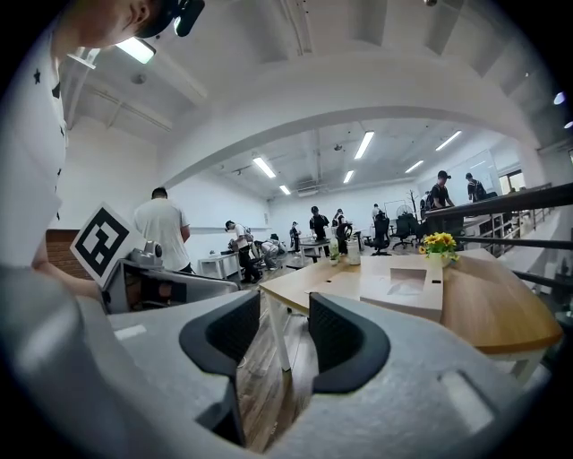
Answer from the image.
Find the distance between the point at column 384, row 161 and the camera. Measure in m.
4.81
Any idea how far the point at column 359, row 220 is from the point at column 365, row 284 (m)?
5.90
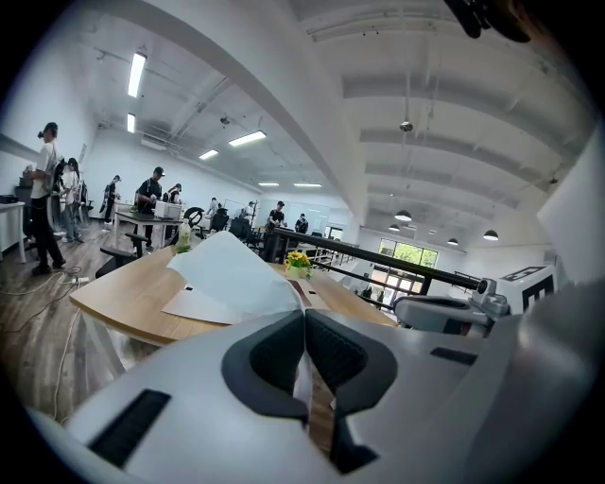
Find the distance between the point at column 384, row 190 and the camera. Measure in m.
5.33
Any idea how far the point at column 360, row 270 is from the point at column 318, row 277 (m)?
6.59
